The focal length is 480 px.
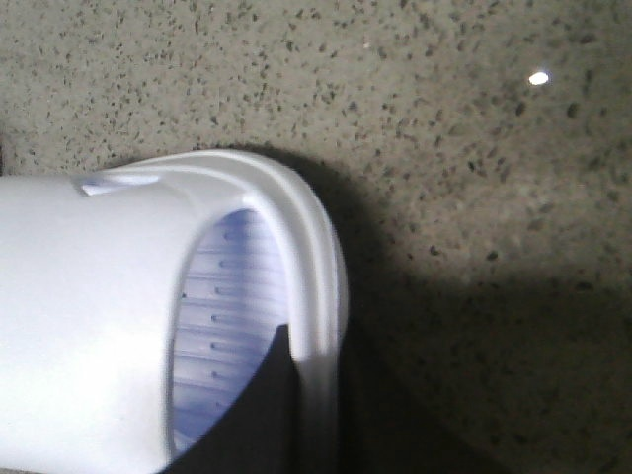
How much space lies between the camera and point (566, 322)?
0.343 feet

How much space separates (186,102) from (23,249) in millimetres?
74

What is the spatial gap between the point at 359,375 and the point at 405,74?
0.079 metres

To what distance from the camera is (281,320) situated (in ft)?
0.439

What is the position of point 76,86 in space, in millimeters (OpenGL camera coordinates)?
(-107, 62, -215)

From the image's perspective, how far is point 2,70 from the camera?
255 mm

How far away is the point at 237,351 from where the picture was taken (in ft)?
0.466

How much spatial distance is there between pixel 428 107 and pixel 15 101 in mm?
222

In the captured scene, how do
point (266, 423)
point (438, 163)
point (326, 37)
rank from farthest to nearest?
point (326, 37) → point (438, 163) → point (266, 423)

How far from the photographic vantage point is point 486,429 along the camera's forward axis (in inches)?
4.47

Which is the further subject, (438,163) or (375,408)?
(438,163)

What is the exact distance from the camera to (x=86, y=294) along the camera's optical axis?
12.2cm

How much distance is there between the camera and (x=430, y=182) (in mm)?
123

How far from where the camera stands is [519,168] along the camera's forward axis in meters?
0.111

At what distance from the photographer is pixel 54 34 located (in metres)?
0.226

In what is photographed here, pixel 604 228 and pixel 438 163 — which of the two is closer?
pixel 604 228

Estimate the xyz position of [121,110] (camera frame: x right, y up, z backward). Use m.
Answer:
(-0.080, 0.047, -0.196)

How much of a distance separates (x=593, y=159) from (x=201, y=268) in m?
0.105

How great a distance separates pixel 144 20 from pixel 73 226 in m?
0.098

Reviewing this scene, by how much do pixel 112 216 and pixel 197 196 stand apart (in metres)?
0.024

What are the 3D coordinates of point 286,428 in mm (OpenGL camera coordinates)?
(-5, -30, -72)

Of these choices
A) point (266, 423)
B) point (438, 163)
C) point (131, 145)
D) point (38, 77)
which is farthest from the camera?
point (38, 77)

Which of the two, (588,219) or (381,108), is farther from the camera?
(381,108)
